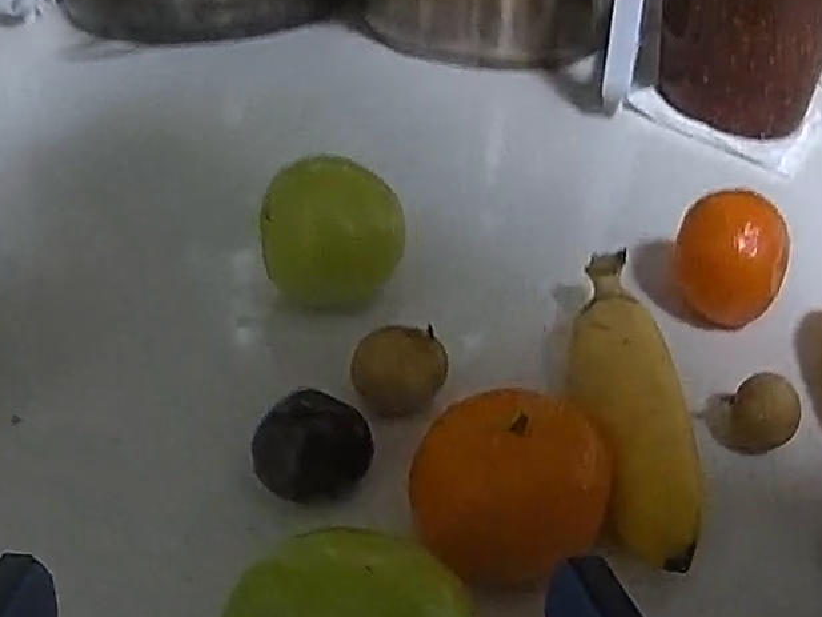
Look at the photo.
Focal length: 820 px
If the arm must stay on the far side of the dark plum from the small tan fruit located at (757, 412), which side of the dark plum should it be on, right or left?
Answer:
Left
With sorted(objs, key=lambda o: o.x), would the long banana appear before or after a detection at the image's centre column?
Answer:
After
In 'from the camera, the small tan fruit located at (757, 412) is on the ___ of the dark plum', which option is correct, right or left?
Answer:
Right
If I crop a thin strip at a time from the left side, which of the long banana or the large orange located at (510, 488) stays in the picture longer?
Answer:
The long banana
